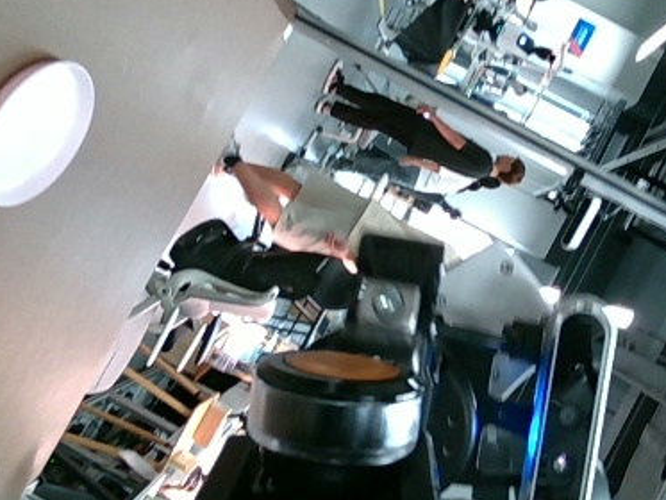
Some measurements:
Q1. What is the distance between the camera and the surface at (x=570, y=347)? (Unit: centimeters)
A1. 31.3 cm

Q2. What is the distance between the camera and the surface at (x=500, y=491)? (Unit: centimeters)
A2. 31.0 cm

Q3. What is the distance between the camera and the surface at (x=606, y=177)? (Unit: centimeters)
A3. 141.2 cm

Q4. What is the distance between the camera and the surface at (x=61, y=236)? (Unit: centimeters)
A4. 105.0 cm

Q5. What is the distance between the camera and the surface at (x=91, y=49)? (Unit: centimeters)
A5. 86.3 cm

